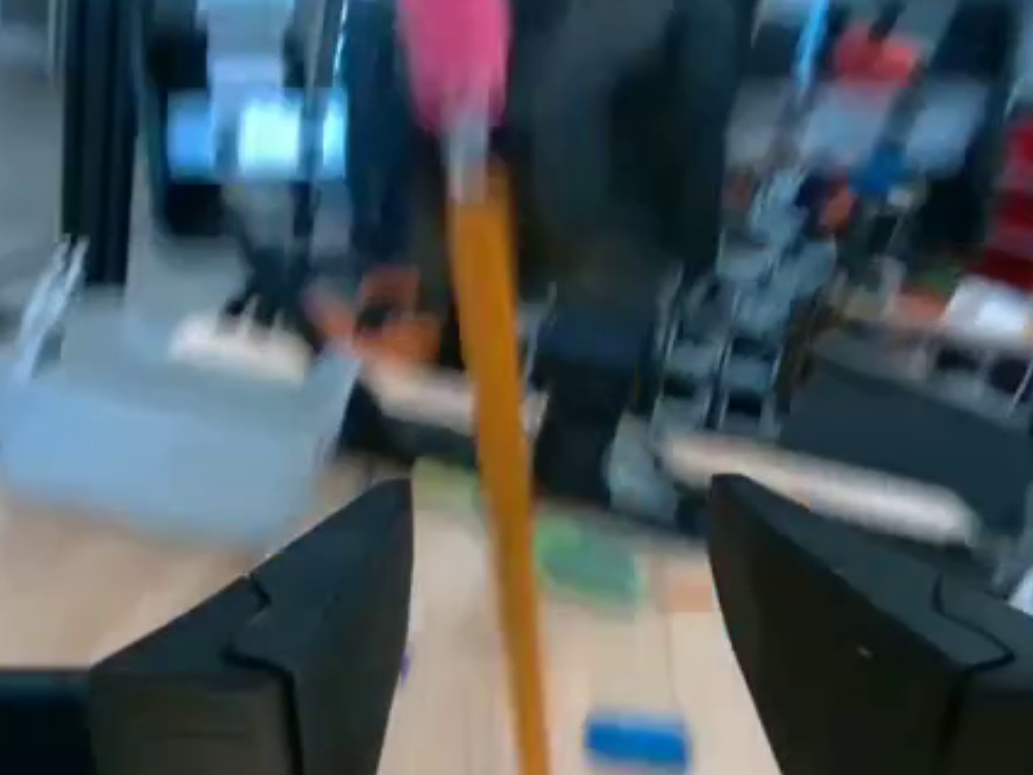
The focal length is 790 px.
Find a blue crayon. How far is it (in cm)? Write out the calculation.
Position in the image: (638, 742)
Edge pixels: (585, 739), (690, 747)
Size in the image = √((690 - 585)² + (747 - 739)²) = 105 px
Actual size ≈ 5.2 cm
Depth = focal length · actual size / size in the image = 790 · 5.2 / 105 = 39.1 cm
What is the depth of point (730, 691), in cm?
43.0
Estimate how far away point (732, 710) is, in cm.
41.6
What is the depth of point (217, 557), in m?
0.441
